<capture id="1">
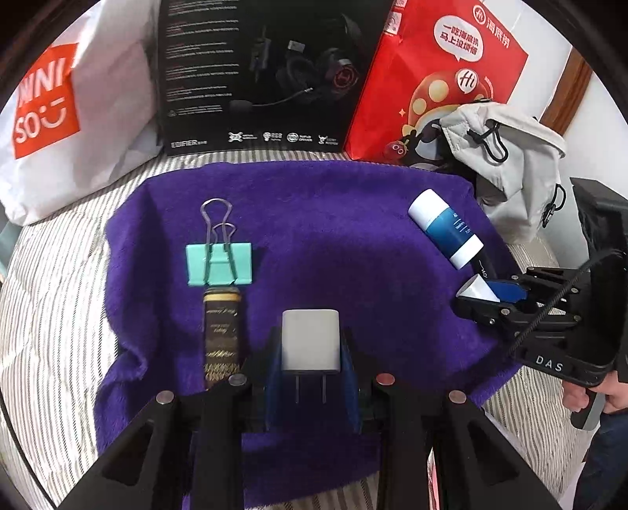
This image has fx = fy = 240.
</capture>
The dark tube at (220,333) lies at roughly 12.4 cm from the camera.
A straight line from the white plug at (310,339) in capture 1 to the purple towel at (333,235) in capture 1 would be 10.4 cm long.
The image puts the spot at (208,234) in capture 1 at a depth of 14.9 cm.
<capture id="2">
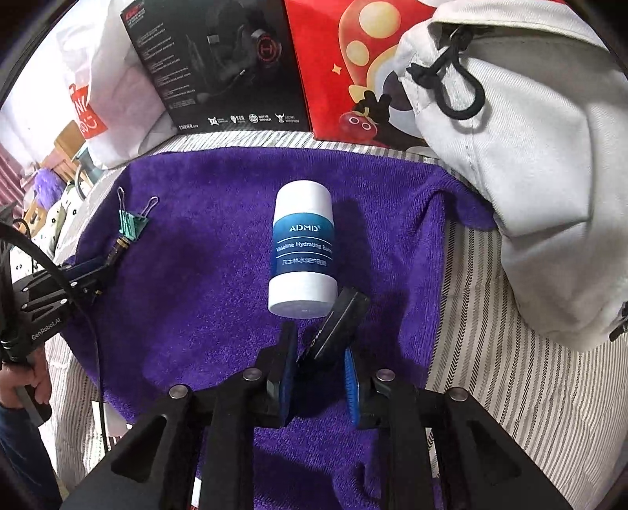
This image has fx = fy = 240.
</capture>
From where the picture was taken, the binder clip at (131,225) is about 18.2 cm away.
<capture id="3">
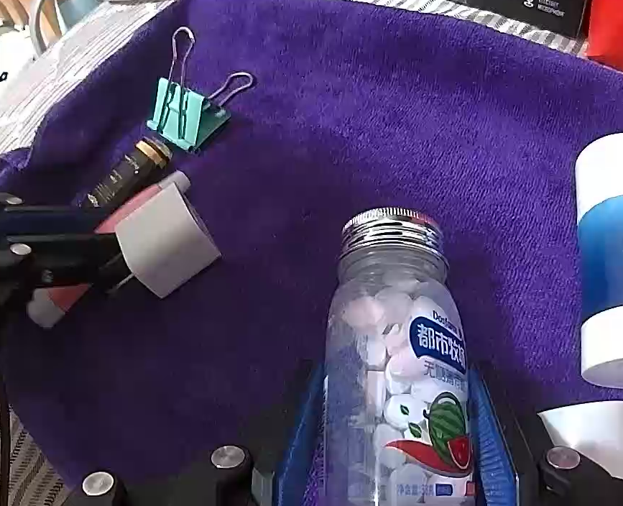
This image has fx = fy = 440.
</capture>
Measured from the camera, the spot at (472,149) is 15.9 cm away.
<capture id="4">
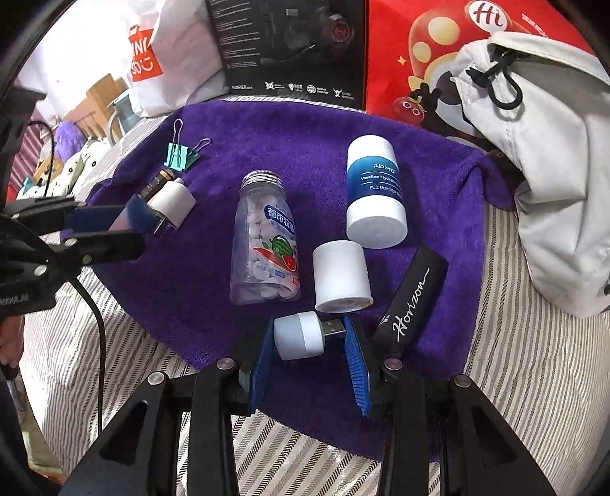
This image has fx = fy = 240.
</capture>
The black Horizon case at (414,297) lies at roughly 11.7 cm from the camera.
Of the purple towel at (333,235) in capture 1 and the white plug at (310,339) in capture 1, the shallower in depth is the white plug.
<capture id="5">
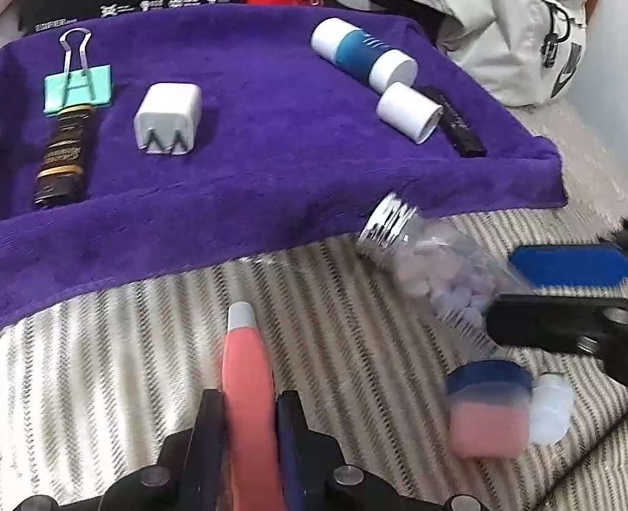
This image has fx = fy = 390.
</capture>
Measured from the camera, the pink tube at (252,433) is 10.5 cm away.
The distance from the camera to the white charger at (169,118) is 16.4 cm.
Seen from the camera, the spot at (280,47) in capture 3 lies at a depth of 20.5 cm.
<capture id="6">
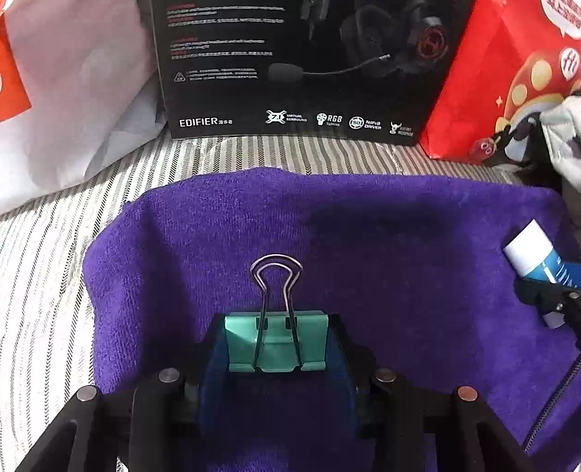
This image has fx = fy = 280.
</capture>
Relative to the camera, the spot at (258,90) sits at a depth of 17.7 cm.
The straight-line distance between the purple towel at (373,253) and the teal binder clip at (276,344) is 7.7 cm.
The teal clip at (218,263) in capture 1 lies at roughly 14.2 cm from the camera.
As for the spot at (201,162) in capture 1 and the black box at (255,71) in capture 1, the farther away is the spot at (201,162) in capture 1.
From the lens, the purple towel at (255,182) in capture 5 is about 13.3 cm away.
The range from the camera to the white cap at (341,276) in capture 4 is 11.0 cm.
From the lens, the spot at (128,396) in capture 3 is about 14.4 cm away.
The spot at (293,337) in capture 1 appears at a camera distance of 10.5 cm.
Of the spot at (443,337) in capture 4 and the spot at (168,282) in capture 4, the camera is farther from the spot at (168,282) in capture 4.
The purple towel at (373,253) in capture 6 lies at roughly 15.3 cm from the camera.
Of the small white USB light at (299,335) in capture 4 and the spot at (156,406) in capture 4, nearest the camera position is the spot at (156,406) in capture 4.
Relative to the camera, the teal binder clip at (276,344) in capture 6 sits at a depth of 10.9 cm.
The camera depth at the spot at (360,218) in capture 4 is 12.0 cm.
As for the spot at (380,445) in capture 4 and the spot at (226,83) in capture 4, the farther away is the spot at (226,83) in capture 4.
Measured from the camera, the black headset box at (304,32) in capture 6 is 14.3 cm away.
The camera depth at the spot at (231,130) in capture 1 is 21.2 cm.
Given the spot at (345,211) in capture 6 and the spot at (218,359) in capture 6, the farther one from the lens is the spot at (345,211) in capture 6.
